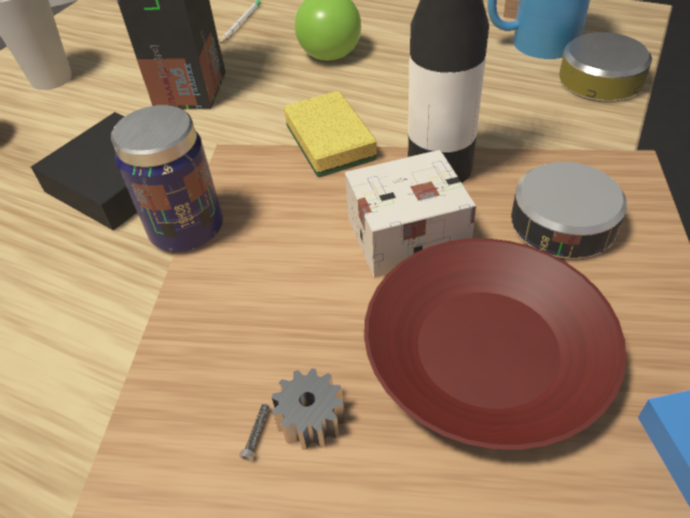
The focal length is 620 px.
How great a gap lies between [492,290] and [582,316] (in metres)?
0.067

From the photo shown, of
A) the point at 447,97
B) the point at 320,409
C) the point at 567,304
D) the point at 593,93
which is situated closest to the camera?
the point at 320,409

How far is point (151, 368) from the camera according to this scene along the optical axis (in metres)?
0.444

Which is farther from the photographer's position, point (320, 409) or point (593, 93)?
point (593, 93)

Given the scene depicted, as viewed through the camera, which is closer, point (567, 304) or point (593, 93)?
point (567, 304)

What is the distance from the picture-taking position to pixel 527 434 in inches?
14.72

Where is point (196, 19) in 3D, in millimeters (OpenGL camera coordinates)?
(-146, 235, -611)

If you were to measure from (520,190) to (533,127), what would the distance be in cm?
14.0

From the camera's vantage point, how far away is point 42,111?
0.680m

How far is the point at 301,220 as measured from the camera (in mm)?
539

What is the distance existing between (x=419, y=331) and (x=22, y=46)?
0.533 meters

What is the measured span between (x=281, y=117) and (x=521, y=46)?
0.934 feet

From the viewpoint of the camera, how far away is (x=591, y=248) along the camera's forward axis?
1.571 feet

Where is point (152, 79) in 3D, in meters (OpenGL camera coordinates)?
(-0.198, 0.185, -0.640)

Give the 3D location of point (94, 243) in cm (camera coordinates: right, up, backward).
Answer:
(-21.6, 1.3, -53.5)

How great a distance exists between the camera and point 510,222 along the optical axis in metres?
0.522

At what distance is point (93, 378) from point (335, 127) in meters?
0.305

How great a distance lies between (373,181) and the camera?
48.7cm

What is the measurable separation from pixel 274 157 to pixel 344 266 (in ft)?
0.526

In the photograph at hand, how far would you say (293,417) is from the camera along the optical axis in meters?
0.386

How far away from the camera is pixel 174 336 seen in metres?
0.463

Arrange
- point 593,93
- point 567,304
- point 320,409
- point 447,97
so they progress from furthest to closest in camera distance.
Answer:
point 593,93, point 447,97, point 567,304, point 320,409
